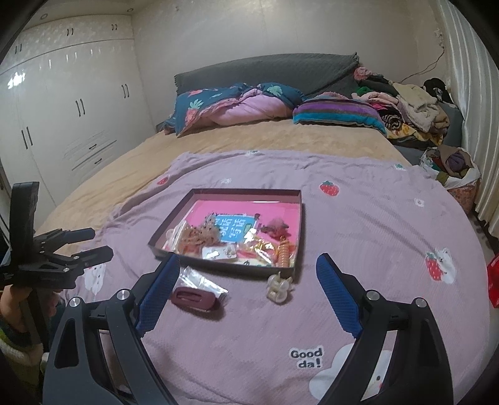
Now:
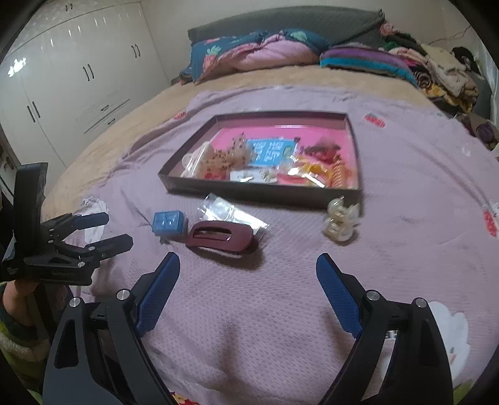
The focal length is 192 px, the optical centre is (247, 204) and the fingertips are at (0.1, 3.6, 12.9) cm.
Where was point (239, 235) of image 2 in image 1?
[207, 298]
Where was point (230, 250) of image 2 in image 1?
[201, 307]
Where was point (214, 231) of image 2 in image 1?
[190, 294]
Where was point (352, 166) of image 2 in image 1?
[296, 242]
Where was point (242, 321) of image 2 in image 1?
[209, 353]
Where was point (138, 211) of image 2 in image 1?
[132, 271]
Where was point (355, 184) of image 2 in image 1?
[294, 259]
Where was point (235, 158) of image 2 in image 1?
[206, 237]
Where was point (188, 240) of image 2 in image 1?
[173, 298]
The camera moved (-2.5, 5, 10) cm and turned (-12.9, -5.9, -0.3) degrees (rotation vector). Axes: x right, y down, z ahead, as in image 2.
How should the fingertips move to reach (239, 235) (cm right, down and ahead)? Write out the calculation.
In image 1: (207, 298)
Lens distortion: too large to triangulate
Depth ≈ 18.2 cm
Right of the camera = (x − centre x) × depth ÷ focal length = (239 − 247) × 18.2 ÷ 192 = -0.8 cm
Down from the camera = (y − centre y) × depth ÷ focal length = (235 − 204) × 18.2 ÷ 192 = 2.9 cm
From the fingertips = (right, down, depth) − fingertips = (-0.8, 2.9, 18.2) − (0.1, 3.6, 12.9) = (-0.9, -0.7, 5.3) cm
Between the fingers? no
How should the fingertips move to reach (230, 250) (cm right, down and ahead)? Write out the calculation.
In image 1: (201, 307)
Lens distortion: too large to triangulate
Depth ≈ 17.9 cm
Right of the camera = (x − centre x) × depth ÷ focal length = (230 − 247) × 17.9 ÷ 192 = -1.6 cm
Down from the camera = (y − centre y) × depth ÷ focal length = (250 − 204) × 17.9 ÷ 192 = 4.3 cm
From the fingertips = (right, down, depth) − fingertips = (-1.6, 4.3, 17.9) − (0.1, 3.6, 12.9) = (-1.7, 0.7, 5.0) cm
Between the fingers? no
